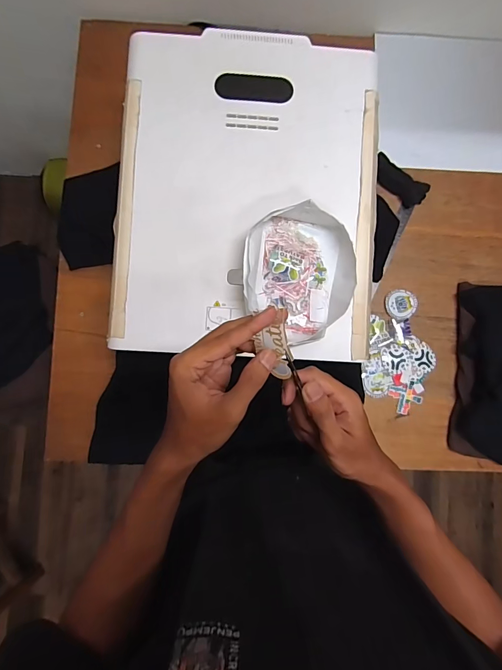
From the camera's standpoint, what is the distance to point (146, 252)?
1.847 feet

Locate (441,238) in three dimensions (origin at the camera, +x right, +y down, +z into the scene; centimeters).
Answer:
(38.5, -19.5, 73.9)

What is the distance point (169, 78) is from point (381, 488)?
64.7 cm

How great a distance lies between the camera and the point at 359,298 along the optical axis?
22.44 inches

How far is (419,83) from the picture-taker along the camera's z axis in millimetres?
808

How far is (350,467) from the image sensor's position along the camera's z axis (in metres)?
0.348

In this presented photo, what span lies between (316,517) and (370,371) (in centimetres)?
37.6

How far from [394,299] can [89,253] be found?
0.619m

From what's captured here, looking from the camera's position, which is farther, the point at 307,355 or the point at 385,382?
the point at 385,382

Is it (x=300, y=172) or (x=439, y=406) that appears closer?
(x=300, y=172)

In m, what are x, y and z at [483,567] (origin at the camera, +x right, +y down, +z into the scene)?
(0.954, 0.952, 1.504)

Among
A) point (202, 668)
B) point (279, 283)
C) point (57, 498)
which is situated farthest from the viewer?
point (57, 498)

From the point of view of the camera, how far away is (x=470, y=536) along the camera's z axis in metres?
1.498

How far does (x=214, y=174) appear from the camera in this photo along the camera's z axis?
22.38 inches

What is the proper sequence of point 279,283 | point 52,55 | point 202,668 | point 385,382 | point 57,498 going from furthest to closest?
point 52,55, point 57,498, point 385,382, point 279,283, point 202,668

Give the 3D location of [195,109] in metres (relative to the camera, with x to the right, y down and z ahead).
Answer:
(-0.087, -0.353, 0.574)

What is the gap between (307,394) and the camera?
33.0 centimetres

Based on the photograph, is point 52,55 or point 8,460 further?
point 52,55

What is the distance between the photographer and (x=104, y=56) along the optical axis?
0.759 metres

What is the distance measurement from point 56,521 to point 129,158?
144.7 centimetres

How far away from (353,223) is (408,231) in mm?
230

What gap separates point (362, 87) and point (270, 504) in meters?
0.625

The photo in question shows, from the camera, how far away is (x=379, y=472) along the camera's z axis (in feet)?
1.179
